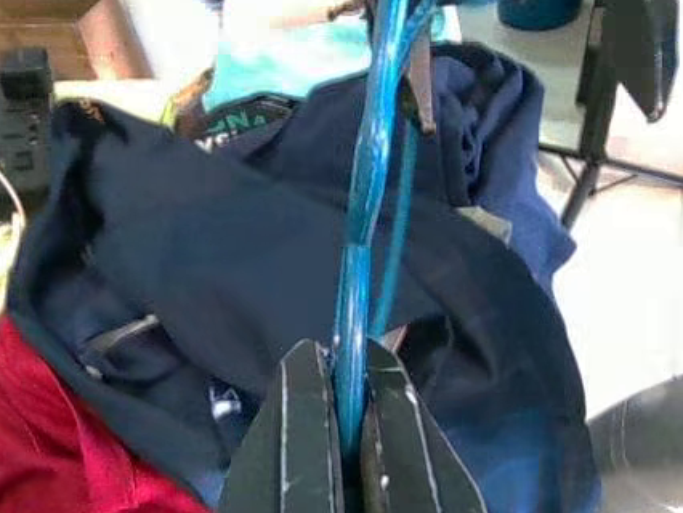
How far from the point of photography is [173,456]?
0.292 meters

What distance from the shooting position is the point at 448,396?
12.07 inches

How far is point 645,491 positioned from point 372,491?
479 mm

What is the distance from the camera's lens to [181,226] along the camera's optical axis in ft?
1.162

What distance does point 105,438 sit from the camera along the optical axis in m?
0.315

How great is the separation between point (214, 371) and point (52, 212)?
7.32 inches

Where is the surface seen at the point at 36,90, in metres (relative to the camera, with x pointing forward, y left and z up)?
(0.573, 0.277, 0.151)

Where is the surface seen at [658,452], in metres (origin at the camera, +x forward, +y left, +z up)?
(0.454, -0.213, -0.133)

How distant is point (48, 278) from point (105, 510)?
0.508ft

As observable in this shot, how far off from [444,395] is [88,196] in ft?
0.850

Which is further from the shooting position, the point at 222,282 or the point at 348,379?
the point at 222,282

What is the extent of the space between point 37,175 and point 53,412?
0.732 ft

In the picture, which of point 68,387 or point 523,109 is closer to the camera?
point 68,387

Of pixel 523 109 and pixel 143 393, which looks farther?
pixel 523 109

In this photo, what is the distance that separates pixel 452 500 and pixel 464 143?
14.78 inches

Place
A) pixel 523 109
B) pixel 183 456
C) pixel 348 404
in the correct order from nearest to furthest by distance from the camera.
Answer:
pixel 348 404 → pixel 183 456 → pixel 523 109

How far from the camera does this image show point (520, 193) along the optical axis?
449 millimetres

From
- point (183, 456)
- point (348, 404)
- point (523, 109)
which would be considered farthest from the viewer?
point (523, 109)

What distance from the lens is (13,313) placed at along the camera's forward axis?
0.361 meters

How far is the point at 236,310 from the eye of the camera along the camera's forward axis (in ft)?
1.015

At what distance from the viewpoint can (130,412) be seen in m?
0.305

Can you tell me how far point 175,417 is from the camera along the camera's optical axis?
30.3cm

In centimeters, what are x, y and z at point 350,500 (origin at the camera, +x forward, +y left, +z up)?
(7.8, -0.1, -2.9)
